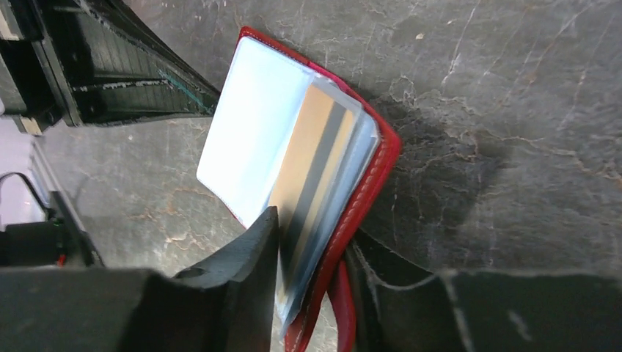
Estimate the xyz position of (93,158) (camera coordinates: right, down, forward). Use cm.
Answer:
(-27.1, -2.3, 39.5)

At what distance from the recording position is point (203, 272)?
72 millimetres

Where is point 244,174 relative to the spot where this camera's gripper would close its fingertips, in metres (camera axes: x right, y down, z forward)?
(-0.036, -0.018, 0.033)

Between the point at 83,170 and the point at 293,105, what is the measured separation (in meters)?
0.400

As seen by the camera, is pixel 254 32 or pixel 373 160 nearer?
pixel 373 160

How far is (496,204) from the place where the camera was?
0.366ft

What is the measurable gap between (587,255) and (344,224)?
7.4 cm

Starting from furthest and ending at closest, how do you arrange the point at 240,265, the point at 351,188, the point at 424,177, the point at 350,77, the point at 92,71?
the point at 92,71 > the point at 350,77 > the point at 424,177 > the point at 351,188 > the point at 240,265

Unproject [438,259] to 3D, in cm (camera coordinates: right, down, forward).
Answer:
(5.1, 3.3, 12.4)

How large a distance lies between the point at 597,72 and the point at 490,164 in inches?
1.54

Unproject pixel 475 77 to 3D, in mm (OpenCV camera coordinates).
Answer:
(61, -37, 116)

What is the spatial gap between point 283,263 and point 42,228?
1.504 feet

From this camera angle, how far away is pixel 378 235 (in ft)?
0.463

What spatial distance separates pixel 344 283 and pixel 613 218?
81mm

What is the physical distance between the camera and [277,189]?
6.02 inches

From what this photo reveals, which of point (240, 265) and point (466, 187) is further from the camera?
point (466, 187)

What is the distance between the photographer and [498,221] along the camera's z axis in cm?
11.1

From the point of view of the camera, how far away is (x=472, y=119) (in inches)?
4.58

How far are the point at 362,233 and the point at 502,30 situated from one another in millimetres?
87

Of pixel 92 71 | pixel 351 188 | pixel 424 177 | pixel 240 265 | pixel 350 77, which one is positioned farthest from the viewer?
pixel 92 71

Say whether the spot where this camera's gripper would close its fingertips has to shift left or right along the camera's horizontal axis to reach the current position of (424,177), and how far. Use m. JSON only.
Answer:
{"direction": "right", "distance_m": 0.048}

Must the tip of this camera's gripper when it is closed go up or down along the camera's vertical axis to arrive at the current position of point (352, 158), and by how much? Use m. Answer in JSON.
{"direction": "up", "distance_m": 0.023}

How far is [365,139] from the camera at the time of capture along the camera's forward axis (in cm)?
9.9

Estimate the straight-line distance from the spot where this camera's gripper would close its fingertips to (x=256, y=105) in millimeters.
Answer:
67

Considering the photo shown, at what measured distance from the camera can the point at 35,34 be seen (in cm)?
14.8

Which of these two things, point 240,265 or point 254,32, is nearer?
point 240,265

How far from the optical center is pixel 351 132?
10.3cm
